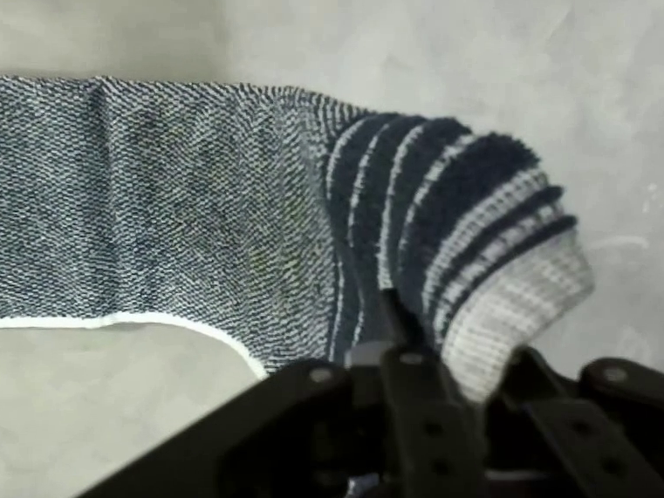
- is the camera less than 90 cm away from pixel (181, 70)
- Yes.
